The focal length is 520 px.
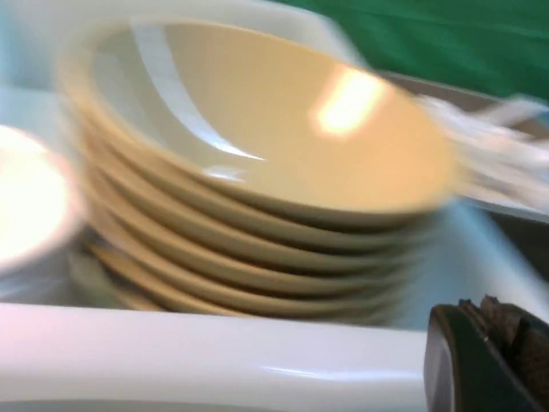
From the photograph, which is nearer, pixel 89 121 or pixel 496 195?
pixel 89 121

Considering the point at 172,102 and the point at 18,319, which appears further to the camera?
the point at 172,102

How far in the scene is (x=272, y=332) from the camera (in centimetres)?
21.8

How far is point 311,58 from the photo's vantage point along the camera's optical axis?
38.5cm

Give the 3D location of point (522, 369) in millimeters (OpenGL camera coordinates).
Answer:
(45, -29, -93)

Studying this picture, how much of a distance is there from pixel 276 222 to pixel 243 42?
19.9cm

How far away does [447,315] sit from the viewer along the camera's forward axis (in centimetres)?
10.7

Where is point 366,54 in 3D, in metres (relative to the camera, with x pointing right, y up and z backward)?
(0.129, 0.213, -0.728)

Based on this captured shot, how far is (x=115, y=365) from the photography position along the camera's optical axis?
0.635ft

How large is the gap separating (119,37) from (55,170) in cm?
9.6

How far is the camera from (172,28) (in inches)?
14.04

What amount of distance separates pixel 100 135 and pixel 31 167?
0.264 feet

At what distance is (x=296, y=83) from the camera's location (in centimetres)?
39.1

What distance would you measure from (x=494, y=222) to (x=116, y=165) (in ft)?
1.243

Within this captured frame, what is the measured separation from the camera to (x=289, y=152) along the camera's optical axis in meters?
0.390

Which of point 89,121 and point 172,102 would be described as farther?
point 172,102

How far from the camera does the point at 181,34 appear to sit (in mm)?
361
